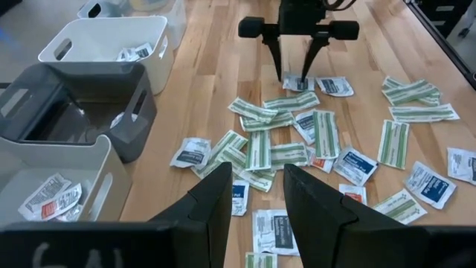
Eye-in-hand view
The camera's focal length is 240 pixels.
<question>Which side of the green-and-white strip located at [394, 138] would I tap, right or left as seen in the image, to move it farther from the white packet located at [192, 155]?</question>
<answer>left</answer>
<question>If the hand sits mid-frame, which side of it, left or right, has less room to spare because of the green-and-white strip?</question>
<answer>right</answer>
